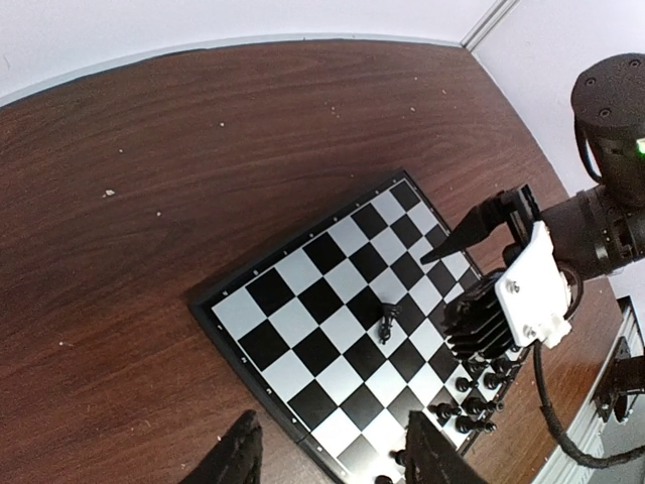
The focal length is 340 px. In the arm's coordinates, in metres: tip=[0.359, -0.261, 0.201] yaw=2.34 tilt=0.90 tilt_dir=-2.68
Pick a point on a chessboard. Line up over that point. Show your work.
Chessboard: pixel (292, 320)
Going straight down, the gripper lands at: (252, 403)
Gap right in the image: about 0.029 m
Gap up in the image: about 0.071 m
Image right, in the arm's axes = (cos(yaw), sin(yaw)) = (cos(2.34), sin(2.34)) = (-0.696, 0.718)
Image up, in the arm's axes = (-sin(yaw), cos(yaw)) = (-0.718, -0.696)
Move = gap right * image right + gap up * image up = 0.029 * (-0.696, 0.718) + 0.071 * (-0.718, -0.696) = (-0.071, -0.029) m
New position = tip + move = (0.359, -0.261) + (-0.071, -0.029) = (0.288, -0.290) m
Distance to move = sqrt((-0.071)^2 + (-0.029)^2) = 0.077 m
Lined up before the move (within 0.02 m)? 0.077 >= 0.02, so no
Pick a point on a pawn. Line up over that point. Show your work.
Pawn: pixel (465, 424)
Going straight down, the gripper lands at: (252, 403)
Gap right in the image: about 0.205 m
Gap up in the image: about -0.027 m
Image right, in the arm's axes = (cos(yaw), sin(yaw)) = (cos(2.34), sin(2.34)) = (-0.696, 0.718)
Image up, in the arm's axes = (-sin(yaw), cos(yaw)) = (-0.718, -0.696)
Move = gap right * image right + gap up * image up = 0.205 * (-0.696, 0.718) + (-0.027) * (-0.718, -0.696) = (-0.123, 0.166) m
New position = tip + move = (0.359, -0.261) + (-0.123, 0.166) = (0.236, -0.095) m
Distance to move = sqrt((-0.123)^2 + 0.166^2) = 0.207 m
Lined up before the move (within 0.02 m)? 0.207 >= 0.02, so no
